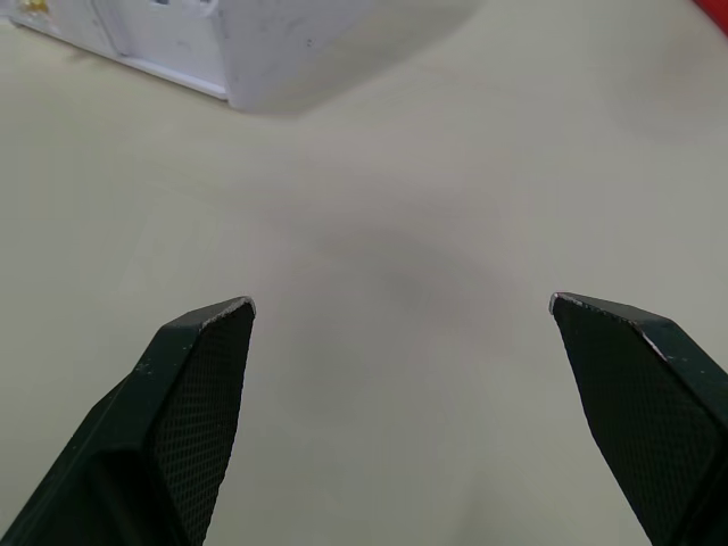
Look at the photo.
For this image, determine the depth of the point at (615, 394).
Approx. 7.7cm.

distance camera the point at (176, 57)
Approx. 30.7cm.

Tell me which of the point at (237, 63) and the point at (597, 386) is more distant from the lens.
The point at (237, 63).

What's the distance from my viewpoint to the point at (637, 330)?
Approx. 7.1cm.

What depth would a depth sensor at the camera report for the point at (125, 391)?
Approx. 6.2cm.

what is distance of the point at (229, 410) to the camera
Approx. 8.4cm.

What is the direct line distance between the point at (237, 63) and the point at (615, 394)?
Approx. 28.8cm.

